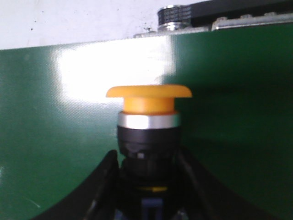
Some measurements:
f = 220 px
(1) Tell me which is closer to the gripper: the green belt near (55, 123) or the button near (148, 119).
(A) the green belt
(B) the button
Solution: (B)
